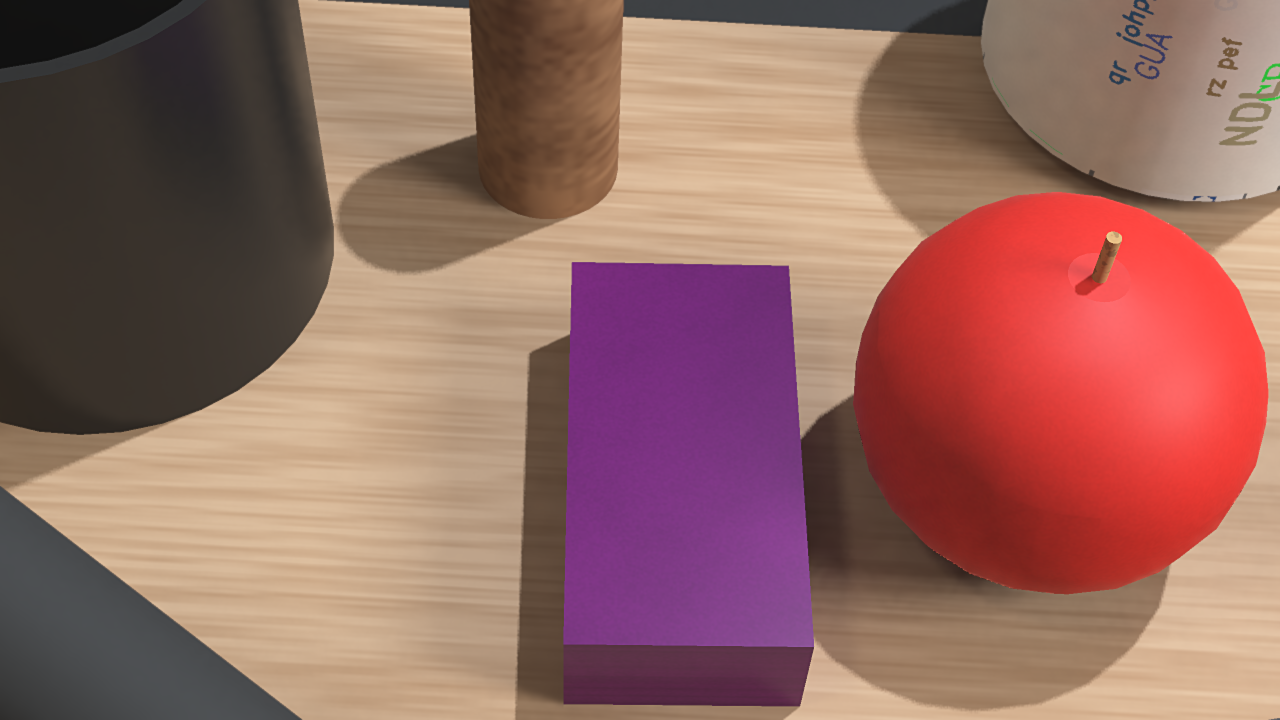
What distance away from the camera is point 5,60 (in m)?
0.385

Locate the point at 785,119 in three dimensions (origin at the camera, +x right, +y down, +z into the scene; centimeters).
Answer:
(3.2, -5.3, 41.1)

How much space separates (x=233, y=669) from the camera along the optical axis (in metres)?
0.196

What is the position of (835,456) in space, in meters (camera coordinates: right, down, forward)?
(0.038, 0.019, 0.359)

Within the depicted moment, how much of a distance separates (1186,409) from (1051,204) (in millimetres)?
44

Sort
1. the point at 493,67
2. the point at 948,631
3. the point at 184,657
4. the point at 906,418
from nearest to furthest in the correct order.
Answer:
the point at 184,657
the point at 906,418
the point at 948,631
the point at 493,67

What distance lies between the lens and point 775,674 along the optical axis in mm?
317

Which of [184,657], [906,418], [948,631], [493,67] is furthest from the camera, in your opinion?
[493,67]

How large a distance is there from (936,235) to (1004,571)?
0.060m

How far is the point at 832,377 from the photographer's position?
370 millimetres

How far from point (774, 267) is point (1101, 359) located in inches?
3.14

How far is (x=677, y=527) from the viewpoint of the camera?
322mm

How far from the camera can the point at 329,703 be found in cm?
32.5

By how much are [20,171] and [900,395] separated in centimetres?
14.8

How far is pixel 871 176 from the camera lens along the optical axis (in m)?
0.402

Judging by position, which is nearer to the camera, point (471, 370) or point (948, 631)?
point (948, 631)

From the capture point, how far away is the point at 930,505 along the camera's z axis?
0.312 metres

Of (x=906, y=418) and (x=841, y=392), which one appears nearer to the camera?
(x=906, y=418)

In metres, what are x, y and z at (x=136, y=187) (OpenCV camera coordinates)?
(-0.084, -0.029, 0.307)

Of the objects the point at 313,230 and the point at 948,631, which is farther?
the point at 313,230

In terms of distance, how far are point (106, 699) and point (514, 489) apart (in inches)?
6.64

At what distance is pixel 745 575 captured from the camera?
0.317 meters

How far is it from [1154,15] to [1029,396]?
0.334 feet
